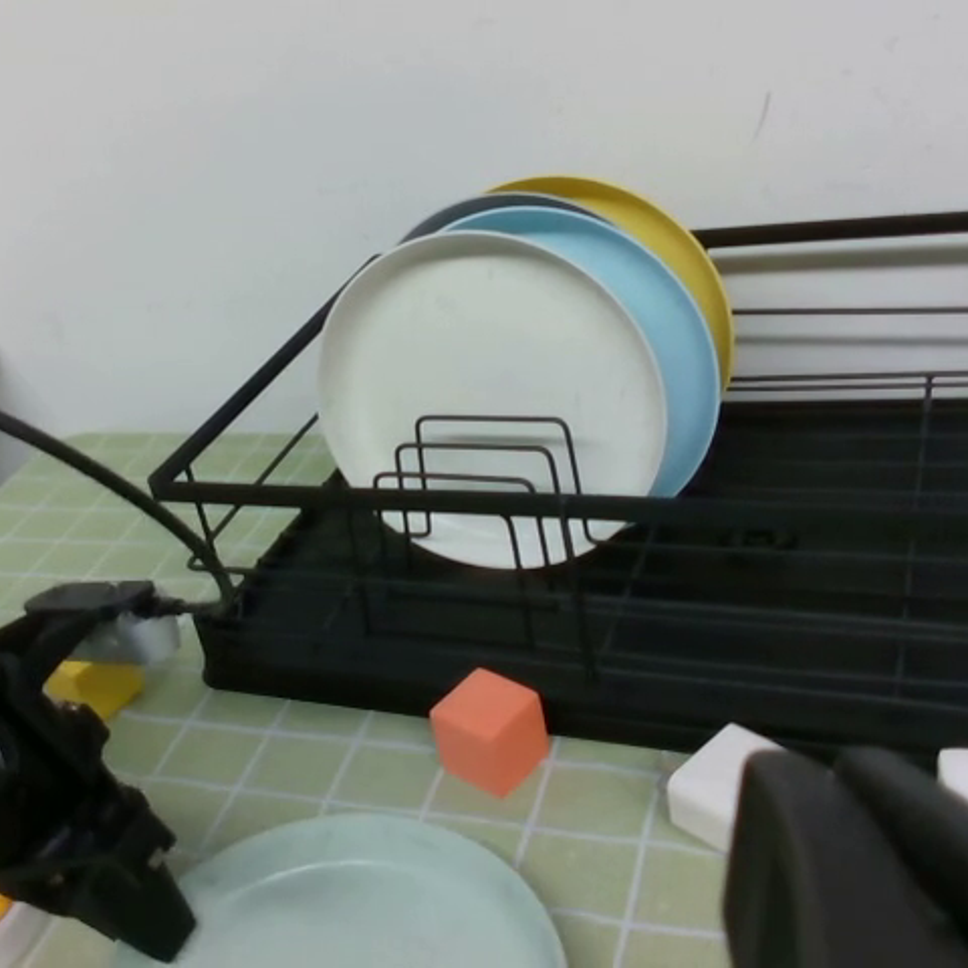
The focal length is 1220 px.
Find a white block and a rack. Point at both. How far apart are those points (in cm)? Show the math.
White block: pixel (704, 787), depth ≈ 49.2 cm
Rack: pixel (797, 599), depth ≈ 58.8 cm
Difference in the image plane ≈ 10.0 cm
Depth difference = 58.8 − 49.2 = 9.6 cm
Straight-line distance = √(difference in the image plane² + depth difference²) = √(10.0² + 9.6²) = 13.9 cm
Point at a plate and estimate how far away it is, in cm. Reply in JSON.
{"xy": [349, 888], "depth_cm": 52.6}
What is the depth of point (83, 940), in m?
0.535
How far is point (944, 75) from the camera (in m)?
0.639
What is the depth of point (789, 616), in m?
0.564
